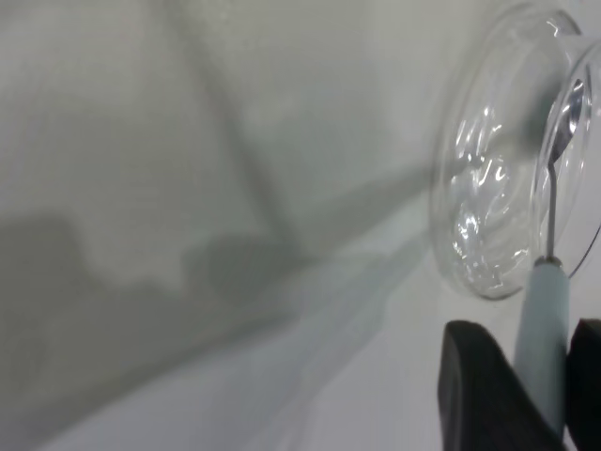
Estimate the camera's range to the surface at [104, 370].

10.5 cm

Estimate the camera's range to the surface at [134, 137].

9.8 cm

Estimate the camera's range to the surface at [479, 167].

18.6 cm

Estimate the camera's range to the surface at [266, 252].

12.7 cm

Estimate the camera's range to the surface at [94, 209].

9.6 cm

Estimate the camera's range to the surface at [87, 86].

9.1 cm

Tell me the distance from the camera to the surface at [257, 146].

11.8 cm

What's the distance between the surface at [257, 146] and the surface at [94, 209]?

3.6 cm

